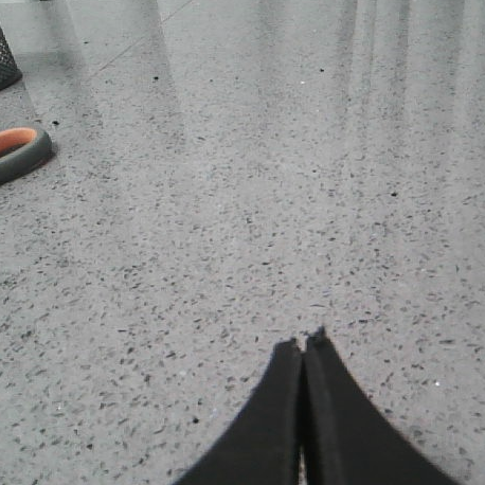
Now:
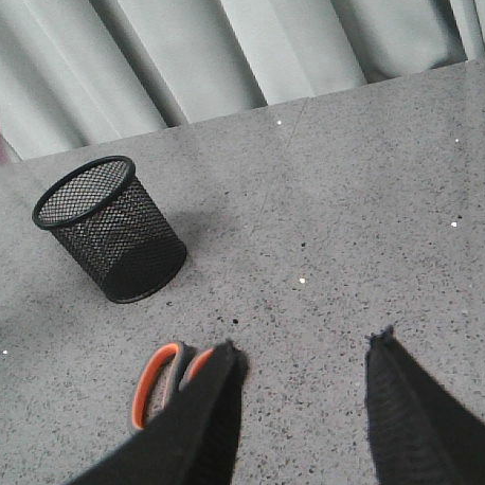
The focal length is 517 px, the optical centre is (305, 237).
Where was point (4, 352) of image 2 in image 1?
out of view
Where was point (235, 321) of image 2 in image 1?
[56, 122]
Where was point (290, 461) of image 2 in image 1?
[77, 214]
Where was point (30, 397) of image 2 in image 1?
out of view
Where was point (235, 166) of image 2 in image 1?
[103, 28]
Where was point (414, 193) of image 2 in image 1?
[283, 54]
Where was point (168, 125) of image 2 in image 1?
[41, 0]
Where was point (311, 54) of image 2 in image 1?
out of view
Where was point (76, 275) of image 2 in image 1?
out of view
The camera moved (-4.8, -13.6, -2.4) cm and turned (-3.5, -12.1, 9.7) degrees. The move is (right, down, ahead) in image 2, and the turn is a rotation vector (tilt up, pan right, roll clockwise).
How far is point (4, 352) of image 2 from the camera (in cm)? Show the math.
Match in image 1: out of view, so can't triangulate
Depth ≈ 45.6 cm
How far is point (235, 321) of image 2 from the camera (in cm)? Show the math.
Match in image 1: (56, 122)
Lens distortion: small
With the camera's turn undone = (56, 122) rotated by (3.5, 12.1, -9.7) degrees = (160, 131)
Parallax in y = 131 − 321 = -190 px
Pixels from centre = 131 − 237 = -106 px
Depth = (focal length × move down − pixels from centre × move ahead) ÷ parallax = (517 × (-13.6) − (-106) × (-2.4)) ÷ (-190) = (-7031.2 − 254.4) ÷ (-190) = -7285.6 ÷ (-190) = 38.3 cm
